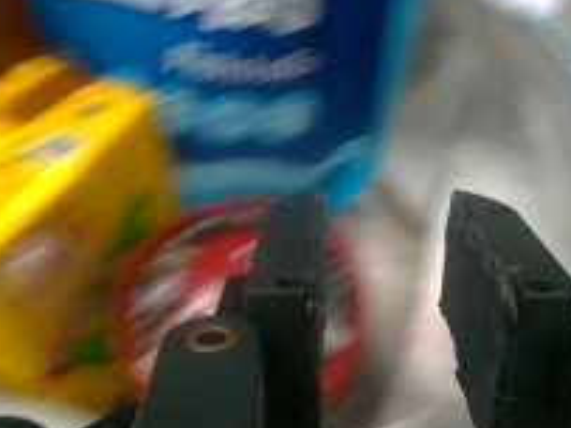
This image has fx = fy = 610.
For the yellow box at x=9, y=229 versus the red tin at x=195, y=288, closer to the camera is the yellow box.
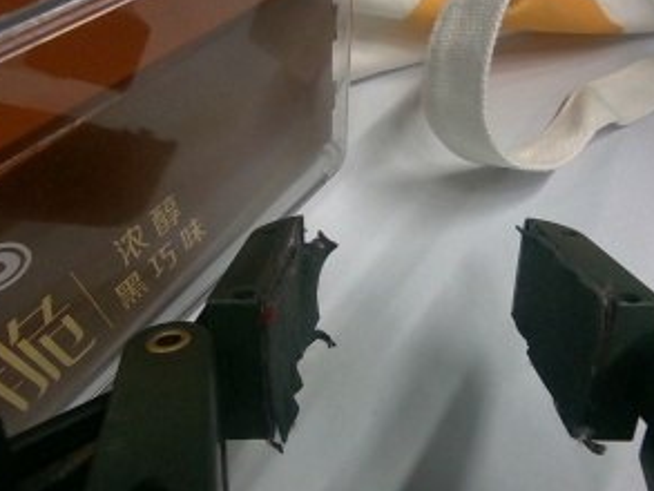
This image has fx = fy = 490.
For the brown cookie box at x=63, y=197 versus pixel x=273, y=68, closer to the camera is the brown cookie box at x=63, y=197.
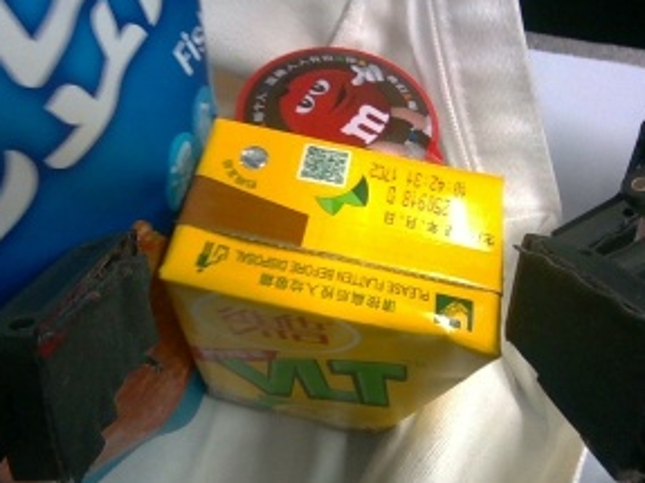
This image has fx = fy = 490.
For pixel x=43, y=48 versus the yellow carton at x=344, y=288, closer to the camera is pixel x=43, y=48.
